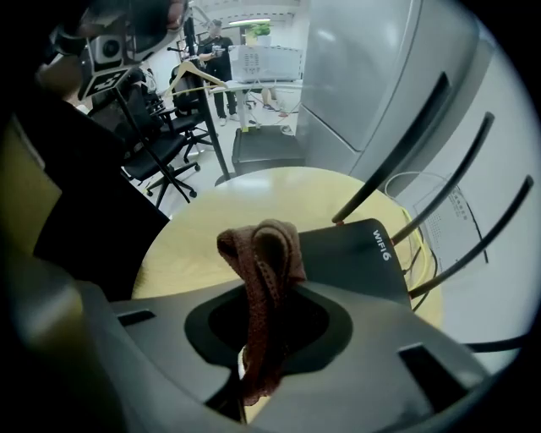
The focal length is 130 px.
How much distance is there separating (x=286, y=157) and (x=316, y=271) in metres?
0.63

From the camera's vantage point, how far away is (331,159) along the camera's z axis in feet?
1.62

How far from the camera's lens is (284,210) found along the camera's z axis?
215mm

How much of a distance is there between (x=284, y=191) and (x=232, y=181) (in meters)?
0.10

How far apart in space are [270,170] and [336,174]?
0.14 meters

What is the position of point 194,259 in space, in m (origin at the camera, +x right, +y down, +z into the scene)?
(-0.116, 0.067, 0.170)

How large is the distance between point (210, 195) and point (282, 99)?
2.87 m

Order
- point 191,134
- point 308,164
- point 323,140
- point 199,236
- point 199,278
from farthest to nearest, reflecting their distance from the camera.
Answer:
1. point 191,134
2. point 308,164
3. point 323,140
4. point 199,236
5. point 199,278

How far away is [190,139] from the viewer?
1.30 m

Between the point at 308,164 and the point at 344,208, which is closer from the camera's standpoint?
the point at 344,208

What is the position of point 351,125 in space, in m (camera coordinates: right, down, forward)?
(0.269, -0.303, 0.342)

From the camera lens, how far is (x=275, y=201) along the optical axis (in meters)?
0.22

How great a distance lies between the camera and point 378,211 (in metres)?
0.22

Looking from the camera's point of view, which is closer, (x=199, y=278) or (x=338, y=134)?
(x=199, y=278)

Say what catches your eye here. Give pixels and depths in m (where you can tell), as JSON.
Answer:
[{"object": "cloth", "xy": [259, 252]}, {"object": "router", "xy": [351, 254], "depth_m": 0.132}]

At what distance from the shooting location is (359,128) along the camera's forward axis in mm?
316

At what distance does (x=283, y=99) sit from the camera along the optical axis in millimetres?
2001

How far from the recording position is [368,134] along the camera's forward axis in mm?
305
